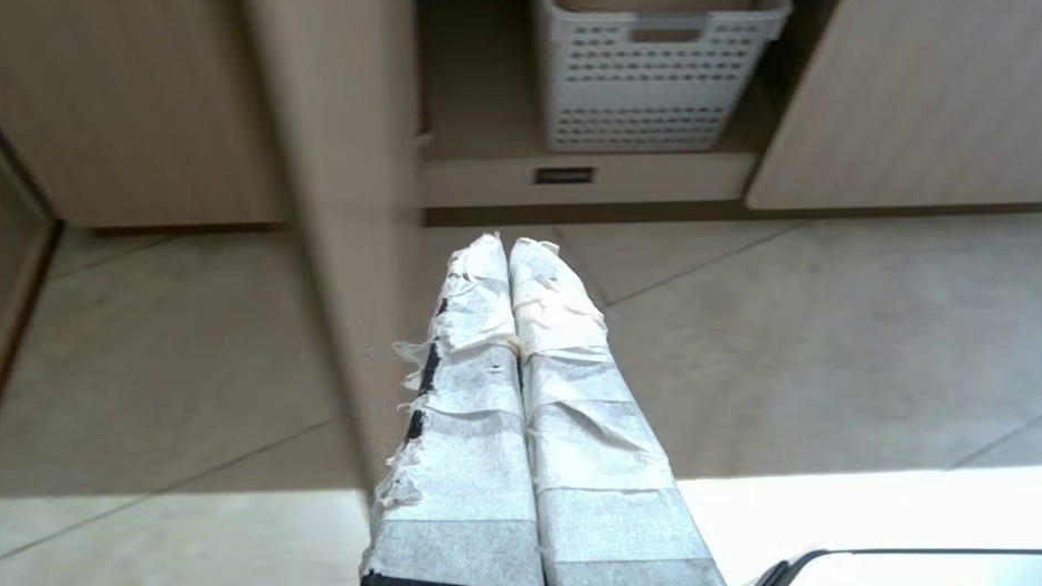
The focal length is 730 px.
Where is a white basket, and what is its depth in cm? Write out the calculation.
Pixel: (641, 88)
Edge pixels: (540, 63), (765, 43)
Size in pixels = √((765 - 540)² + (63 - 43)²) = 226 px
True size ≈ 24.3 cm
Depth = focal length × true size / size in pixels = 730 × 24.3 / 226 = 78.5 cm
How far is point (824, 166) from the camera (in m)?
0.848
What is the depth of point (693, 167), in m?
0.881
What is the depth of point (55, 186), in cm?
85.2
